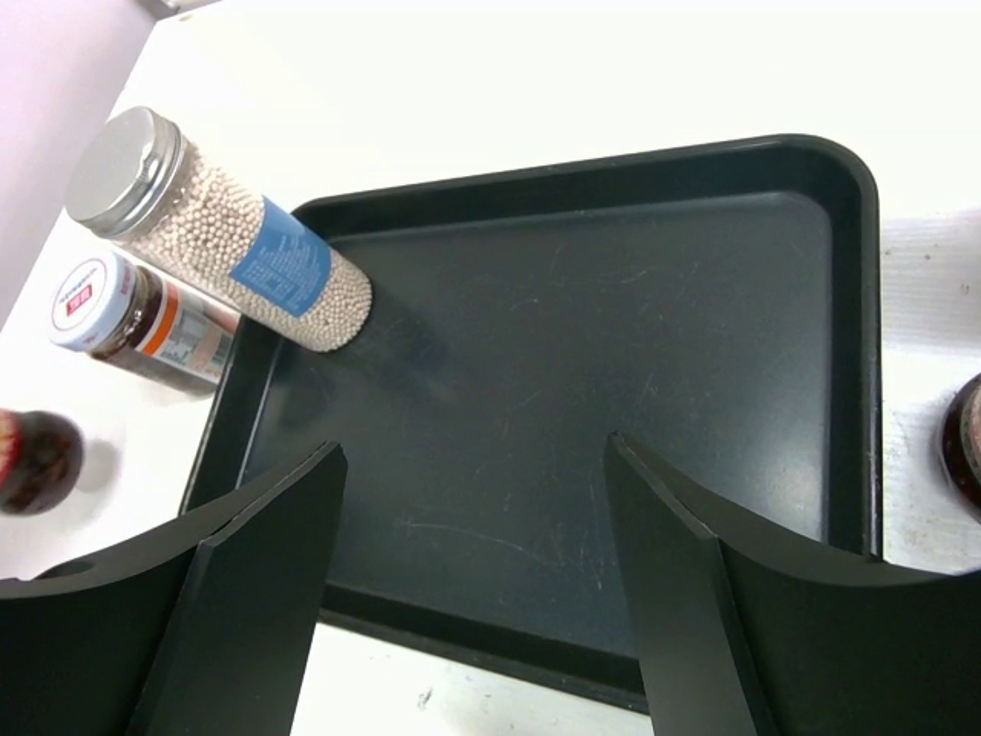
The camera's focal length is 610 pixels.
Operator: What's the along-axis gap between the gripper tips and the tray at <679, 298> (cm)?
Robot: 12.7 cm
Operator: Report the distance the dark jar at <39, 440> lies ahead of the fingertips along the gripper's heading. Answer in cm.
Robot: 11.7 cm
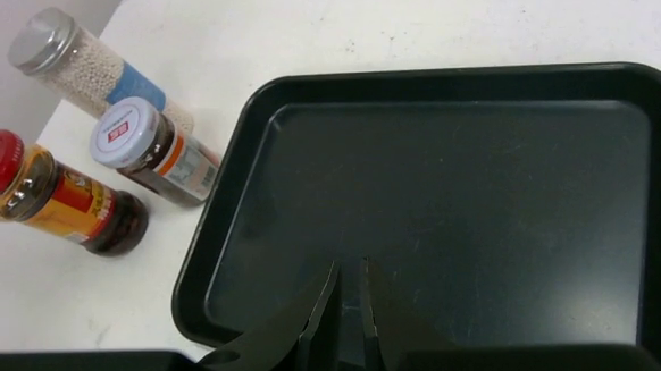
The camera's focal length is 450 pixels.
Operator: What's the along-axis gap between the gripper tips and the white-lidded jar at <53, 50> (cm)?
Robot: 23.8 cm
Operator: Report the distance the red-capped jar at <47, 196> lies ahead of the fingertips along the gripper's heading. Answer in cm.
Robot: 15.5 cm
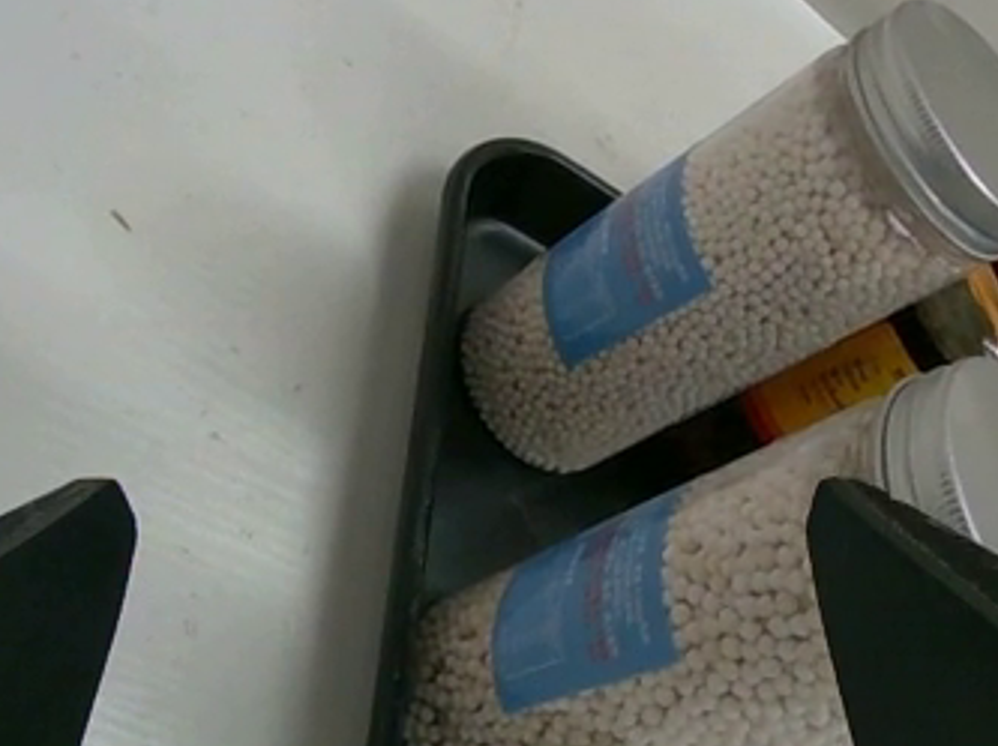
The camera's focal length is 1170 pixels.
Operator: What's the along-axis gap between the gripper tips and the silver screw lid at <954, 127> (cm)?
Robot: 10.4 cm
